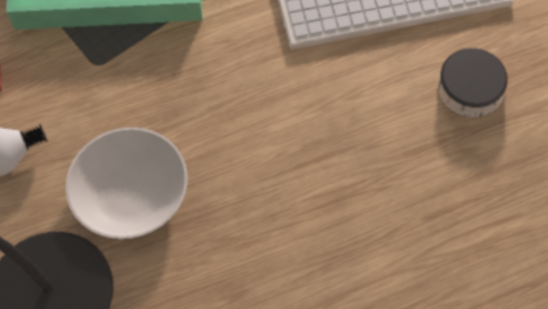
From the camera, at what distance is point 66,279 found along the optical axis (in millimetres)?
1249

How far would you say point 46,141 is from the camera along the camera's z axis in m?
1.310

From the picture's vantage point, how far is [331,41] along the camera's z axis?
54.58 inches

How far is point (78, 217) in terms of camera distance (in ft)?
4.140

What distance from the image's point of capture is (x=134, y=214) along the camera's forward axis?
129.4cm

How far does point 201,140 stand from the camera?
1336 mm

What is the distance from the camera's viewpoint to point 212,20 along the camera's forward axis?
140.8cm

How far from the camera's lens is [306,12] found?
1389 millimetres

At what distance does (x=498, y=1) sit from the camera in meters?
1.391
